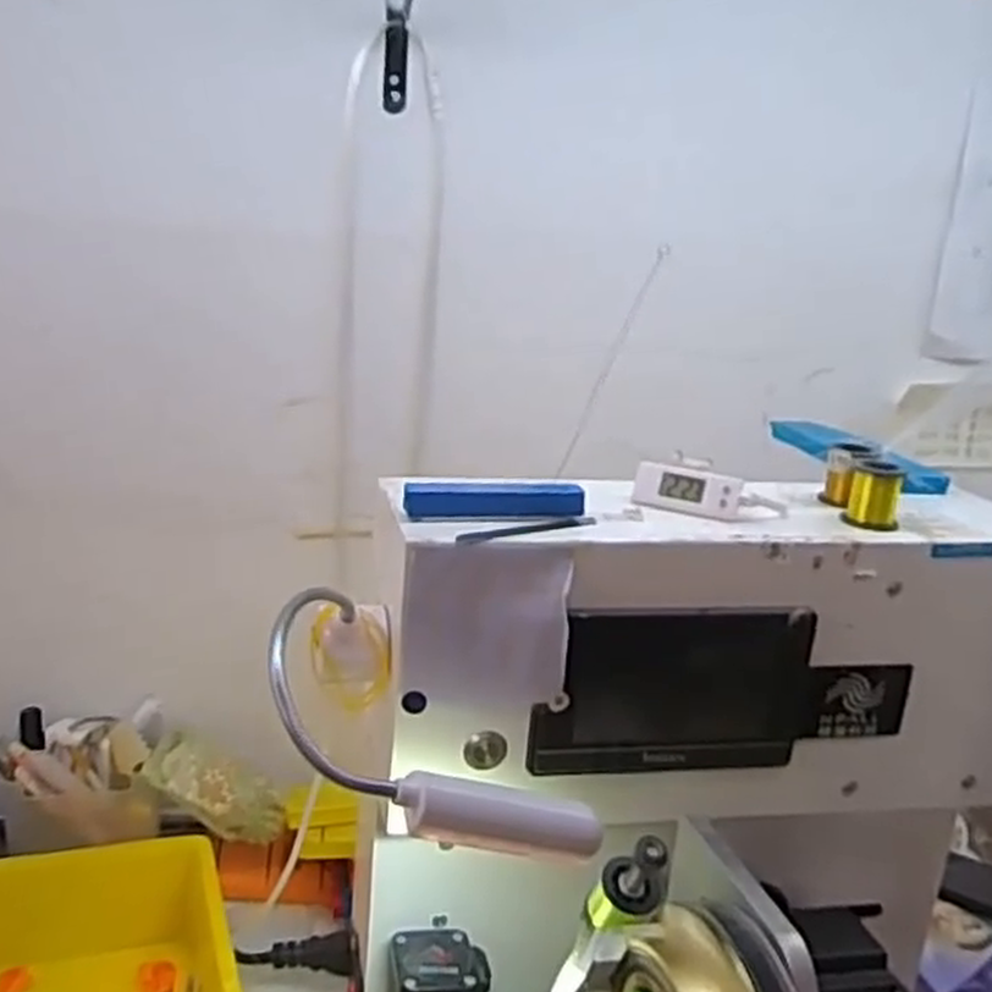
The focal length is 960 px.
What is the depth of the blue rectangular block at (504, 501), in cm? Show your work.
Edge pixels: (401, 501), (585, 501)
True size ≈ 8.8 cm
Size in pixels = 585 - 401 = 184 px
Depth = focal length × true size / size in pixels = 960 × 8.8 / 184 = 45.9 cm
